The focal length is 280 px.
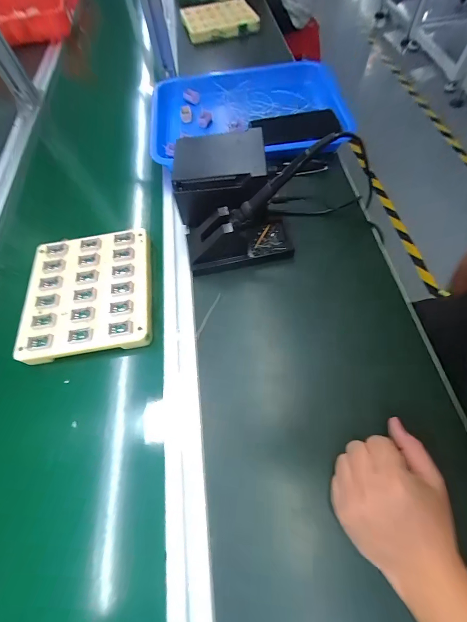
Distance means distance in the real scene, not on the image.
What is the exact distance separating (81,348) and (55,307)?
8.1 cm

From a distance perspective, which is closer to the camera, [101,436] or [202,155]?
[202,155]

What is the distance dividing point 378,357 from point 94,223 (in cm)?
102.6

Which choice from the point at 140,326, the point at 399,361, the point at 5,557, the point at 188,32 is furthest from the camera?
the point at 188,32

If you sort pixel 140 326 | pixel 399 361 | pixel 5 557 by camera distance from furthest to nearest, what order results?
pixel 5 557 > pixel 399 361 > pixel 140 326

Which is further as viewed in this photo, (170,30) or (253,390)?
(170,30)

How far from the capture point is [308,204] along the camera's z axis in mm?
452

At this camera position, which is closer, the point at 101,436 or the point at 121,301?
the point at 121,301

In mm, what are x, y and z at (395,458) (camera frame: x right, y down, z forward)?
(144, 131, 250)

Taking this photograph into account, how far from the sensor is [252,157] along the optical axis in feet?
1.32

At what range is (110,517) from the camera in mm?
753

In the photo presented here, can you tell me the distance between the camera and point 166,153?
520 mm

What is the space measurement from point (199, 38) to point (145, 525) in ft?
4.20

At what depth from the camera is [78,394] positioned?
32.01 inches

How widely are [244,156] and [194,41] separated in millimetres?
550

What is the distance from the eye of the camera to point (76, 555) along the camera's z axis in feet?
2.25

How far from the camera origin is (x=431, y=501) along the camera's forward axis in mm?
233

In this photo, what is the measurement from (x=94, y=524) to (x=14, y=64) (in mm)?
1077

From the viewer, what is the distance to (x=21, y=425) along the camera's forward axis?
72.9 centimetres

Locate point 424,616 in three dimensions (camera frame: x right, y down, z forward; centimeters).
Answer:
(15.8, 25.3, 23.2)

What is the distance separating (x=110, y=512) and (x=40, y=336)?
0.64m

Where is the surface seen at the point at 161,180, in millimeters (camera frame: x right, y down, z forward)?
(-132, -238, 510)

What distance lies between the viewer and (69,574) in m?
0.66
